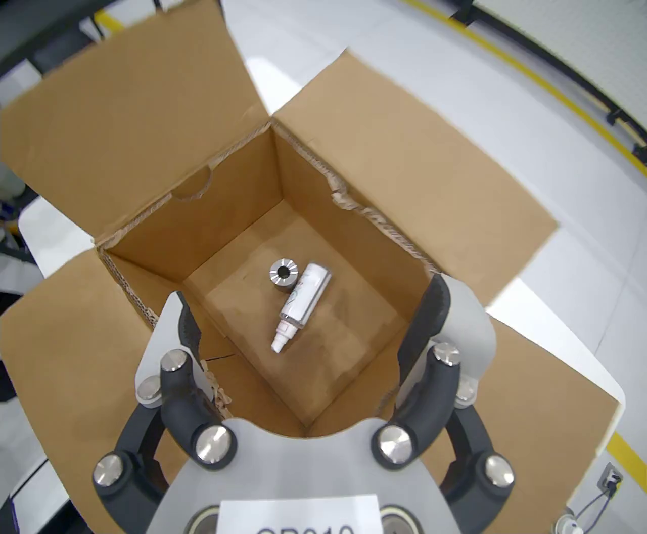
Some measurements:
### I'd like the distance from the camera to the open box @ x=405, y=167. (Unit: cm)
25.2

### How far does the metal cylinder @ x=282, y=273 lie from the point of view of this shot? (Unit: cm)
34.4

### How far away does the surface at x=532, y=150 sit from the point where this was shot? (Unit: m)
1.287

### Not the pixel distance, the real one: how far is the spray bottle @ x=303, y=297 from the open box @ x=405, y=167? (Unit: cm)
20.3

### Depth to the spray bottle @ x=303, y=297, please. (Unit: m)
0.336

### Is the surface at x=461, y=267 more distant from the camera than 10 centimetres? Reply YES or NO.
YES

